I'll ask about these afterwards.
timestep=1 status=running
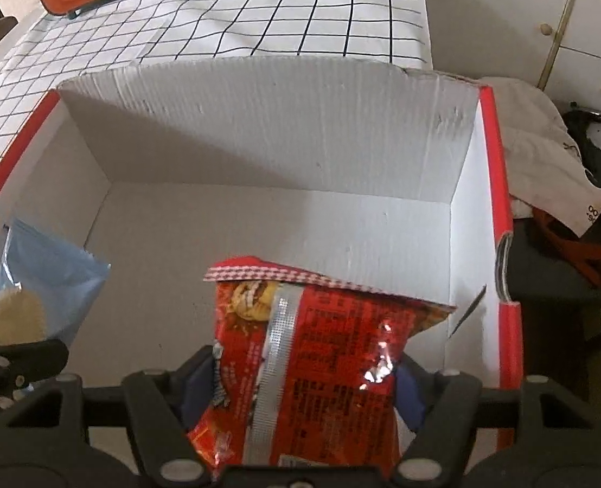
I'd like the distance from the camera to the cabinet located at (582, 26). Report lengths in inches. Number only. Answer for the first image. 20.8
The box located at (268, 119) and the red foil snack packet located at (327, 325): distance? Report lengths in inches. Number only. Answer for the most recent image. 6.1
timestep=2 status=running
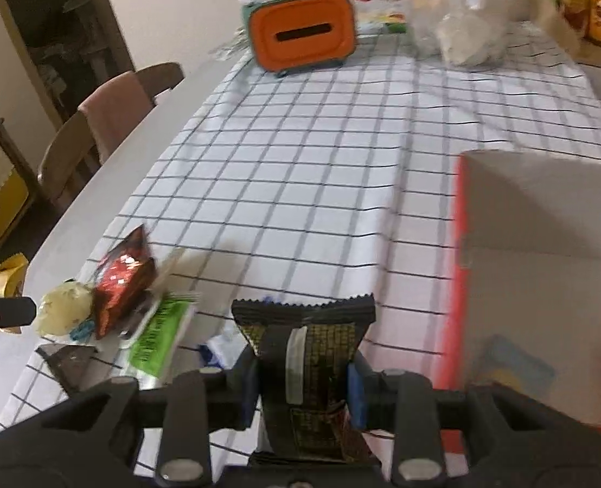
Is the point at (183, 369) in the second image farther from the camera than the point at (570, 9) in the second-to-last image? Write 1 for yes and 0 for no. 0
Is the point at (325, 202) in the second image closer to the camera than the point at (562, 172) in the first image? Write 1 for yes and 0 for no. 1
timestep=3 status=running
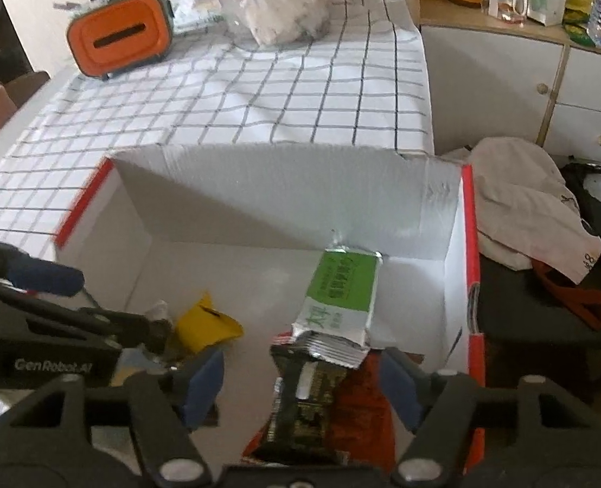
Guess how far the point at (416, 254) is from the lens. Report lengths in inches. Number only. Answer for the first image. 10.1
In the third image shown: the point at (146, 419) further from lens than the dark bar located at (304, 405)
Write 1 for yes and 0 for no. 0
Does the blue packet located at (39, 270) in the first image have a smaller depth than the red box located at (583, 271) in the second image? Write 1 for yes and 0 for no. 1
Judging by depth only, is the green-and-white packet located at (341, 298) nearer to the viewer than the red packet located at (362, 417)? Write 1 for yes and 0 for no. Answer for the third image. 0
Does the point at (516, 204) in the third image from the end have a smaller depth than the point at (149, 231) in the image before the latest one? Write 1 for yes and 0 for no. 0
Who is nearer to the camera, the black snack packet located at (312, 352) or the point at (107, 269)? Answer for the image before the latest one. black snack packet located at (312, 352)
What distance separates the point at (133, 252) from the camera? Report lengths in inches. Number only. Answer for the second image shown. 14.4
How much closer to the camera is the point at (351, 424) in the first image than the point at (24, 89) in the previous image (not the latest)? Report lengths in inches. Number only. 62.6
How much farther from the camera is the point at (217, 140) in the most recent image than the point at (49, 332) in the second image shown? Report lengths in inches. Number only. 5.4
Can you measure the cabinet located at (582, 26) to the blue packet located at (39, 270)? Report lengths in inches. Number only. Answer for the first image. 33.5
